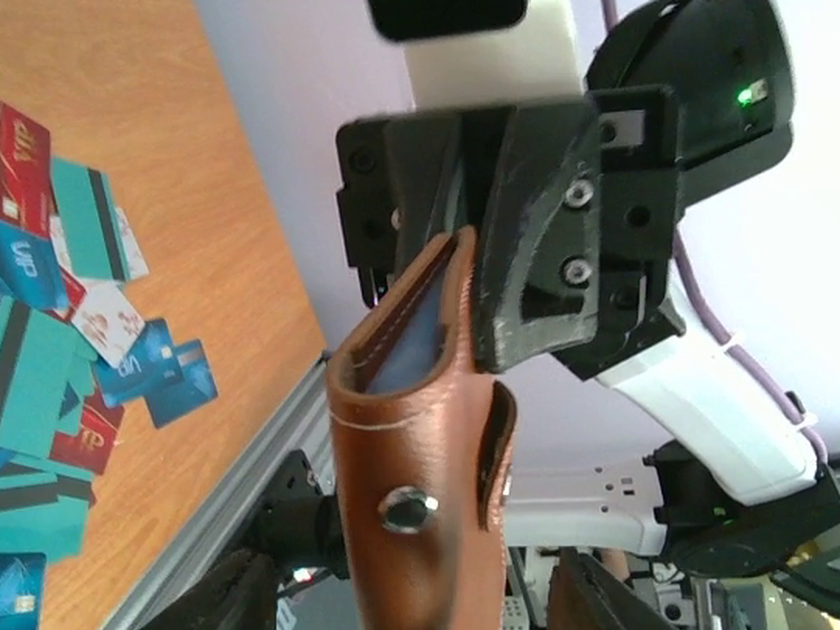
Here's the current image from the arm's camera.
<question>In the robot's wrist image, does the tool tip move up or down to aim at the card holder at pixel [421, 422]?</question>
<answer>Up</answer>
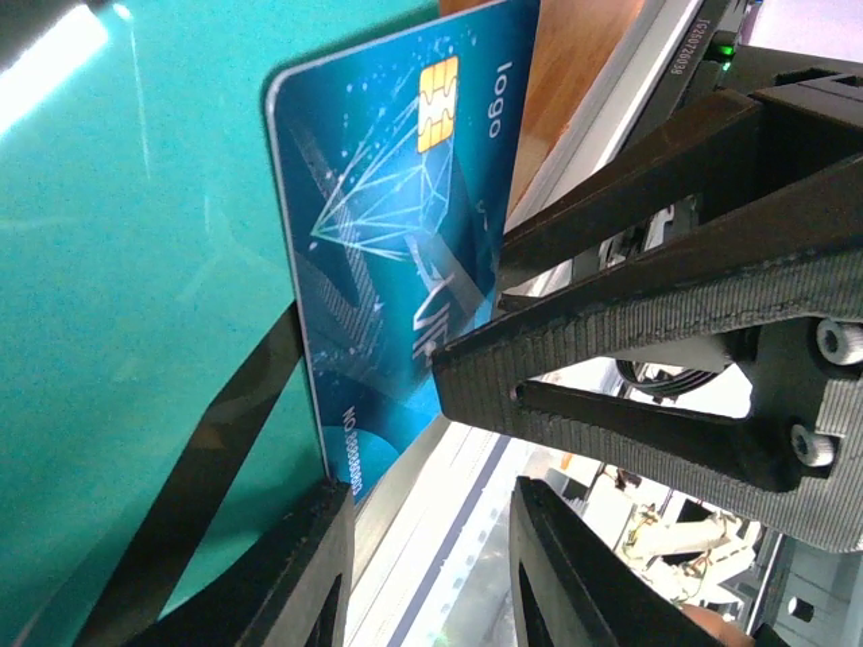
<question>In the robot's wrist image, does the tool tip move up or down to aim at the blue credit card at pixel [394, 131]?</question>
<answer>Up</answer>
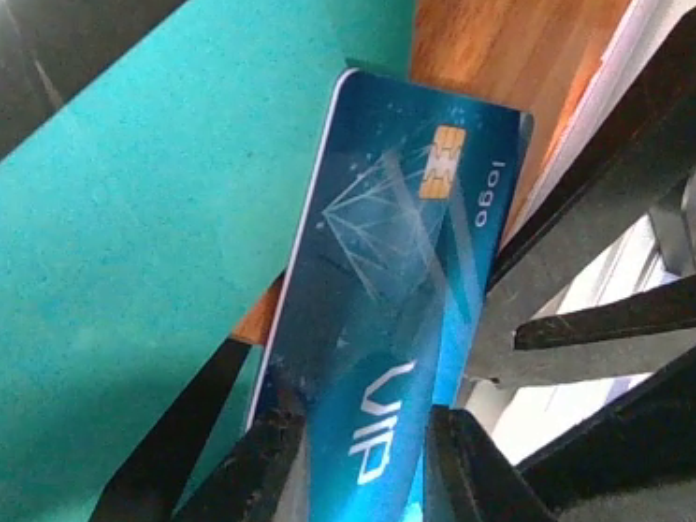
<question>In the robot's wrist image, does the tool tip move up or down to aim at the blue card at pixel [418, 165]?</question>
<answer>Up</answer>
